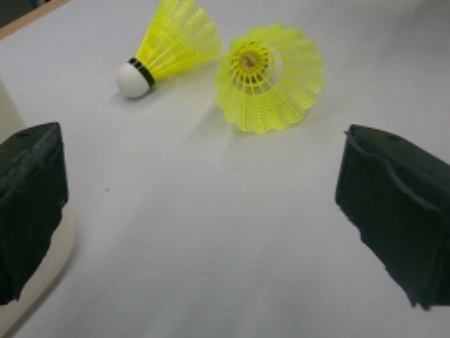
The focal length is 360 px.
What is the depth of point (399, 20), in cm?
30.1
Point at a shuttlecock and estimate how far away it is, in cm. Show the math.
Pixel: (270, 80)
Endpoints: (234, 123), (303, 34)
Apparent span = √((303 − 234)² + (123 − 34)²) = 113 px
Physical span ≈ 6.8 cm
Depth = focal length × physical span / apparent span = 360 × 6.8 / 113 = 21.7 cm
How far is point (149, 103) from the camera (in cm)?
27.3
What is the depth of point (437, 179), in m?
0.074
